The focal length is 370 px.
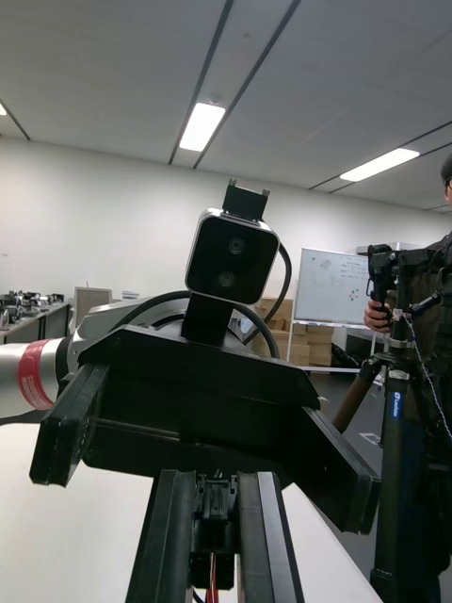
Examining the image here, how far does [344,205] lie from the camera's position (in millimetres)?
6017

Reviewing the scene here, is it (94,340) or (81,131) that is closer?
(94,340)

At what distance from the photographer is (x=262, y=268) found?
0.185m

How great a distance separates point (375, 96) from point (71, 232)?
12.988 feet

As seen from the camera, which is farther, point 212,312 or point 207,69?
point 207,69

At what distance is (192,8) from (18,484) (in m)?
2.852

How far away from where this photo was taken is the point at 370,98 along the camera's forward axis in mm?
3228

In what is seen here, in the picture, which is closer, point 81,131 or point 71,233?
point 81,131

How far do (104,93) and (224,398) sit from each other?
416.9 centimetres

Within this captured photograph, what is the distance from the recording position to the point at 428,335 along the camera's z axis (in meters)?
0.872

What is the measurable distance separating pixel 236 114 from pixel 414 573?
381.1cm

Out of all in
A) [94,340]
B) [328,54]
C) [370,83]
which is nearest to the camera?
[94,340]

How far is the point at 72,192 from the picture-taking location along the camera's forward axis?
5068mm

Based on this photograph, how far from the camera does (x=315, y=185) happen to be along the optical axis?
5.707 m

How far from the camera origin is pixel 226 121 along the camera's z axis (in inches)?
154.49

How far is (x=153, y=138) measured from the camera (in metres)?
4.554

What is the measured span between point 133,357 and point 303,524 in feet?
2.281

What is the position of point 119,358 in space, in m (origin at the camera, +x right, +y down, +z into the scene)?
(-0.044, 0.024, 0.161)

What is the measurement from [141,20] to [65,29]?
0.635 meters

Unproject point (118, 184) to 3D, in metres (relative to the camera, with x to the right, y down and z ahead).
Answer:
(-1.446, -1.670, 5.206)

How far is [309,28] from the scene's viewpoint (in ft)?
8.137

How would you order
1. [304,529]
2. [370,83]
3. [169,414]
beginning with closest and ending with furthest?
[169,414] < [304,529] < [370,83]

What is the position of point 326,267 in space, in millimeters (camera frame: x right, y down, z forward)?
(1391, -467, 4881)
